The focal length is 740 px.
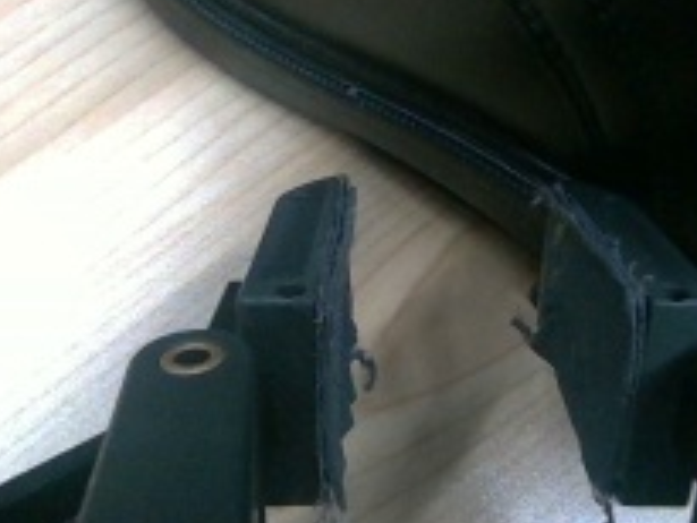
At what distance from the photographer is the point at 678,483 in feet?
0.254

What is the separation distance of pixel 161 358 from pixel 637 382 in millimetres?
47

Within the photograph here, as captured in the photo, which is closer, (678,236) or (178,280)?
(678,236)

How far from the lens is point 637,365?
0.073 m

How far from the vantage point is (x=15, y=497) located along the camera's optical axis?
0.066 meters

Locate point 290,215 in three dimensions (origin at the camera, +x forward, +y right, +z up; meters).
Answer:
(0.093, -0.007, 0.006)

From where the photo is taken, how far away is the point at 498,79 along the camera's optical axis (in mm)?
91

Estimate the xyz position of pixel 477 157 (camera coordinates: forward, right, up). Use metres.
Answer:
(0.100, 0.018, 0.014)

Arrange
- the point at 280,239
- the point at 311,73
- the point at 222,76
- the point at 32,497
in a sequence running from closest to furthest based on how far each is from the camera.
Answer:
the point at 32,497 < the point at 280,239 < the point at 311,73 < the point at 222,76

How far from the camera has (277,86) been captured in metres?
0.131

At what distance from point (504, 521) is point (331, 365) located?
5.1 cm

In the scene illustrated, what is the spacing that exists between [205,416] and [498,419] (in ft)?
0.228

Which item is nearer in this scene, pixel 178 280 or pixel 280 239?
pixel 280 239

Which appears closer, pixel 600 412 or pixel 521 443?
pixel 600 412

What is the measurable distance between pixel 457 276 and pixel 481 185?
29 millimetres

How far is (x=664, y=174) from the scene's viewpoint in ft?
0.272

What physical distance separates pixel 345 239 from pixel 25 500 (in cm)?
4.6

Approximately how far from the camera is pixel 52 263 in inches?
5.04

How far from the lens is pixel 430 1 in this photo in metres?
0.089

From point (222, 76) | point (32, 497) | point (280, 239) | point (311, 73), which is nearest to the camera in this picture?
point (32, 497)

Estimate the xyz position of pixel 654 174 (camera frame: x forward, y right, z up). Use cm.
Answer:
(8.4, 3.6, 1.0)

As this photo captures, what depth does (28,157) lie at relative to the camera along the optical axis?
0.135 metres

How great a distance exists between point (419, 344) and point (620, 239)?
51 millimetres
